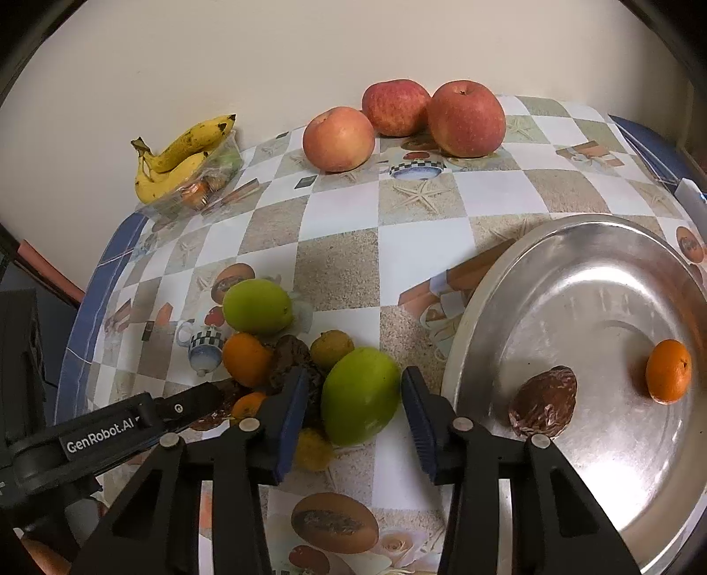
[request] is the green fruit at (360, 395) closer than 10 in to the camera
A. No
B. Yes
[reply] B
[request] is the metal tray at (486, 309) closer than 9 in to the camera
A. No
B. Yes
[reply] B
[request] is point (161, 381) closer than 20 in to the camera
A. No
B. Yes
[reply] B
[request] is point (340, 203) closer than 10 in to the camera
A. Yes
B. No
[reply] A
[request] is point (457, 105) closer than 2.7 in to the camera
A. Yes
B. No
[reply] B
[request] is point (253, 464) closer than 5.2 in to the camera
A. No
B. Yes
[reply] B
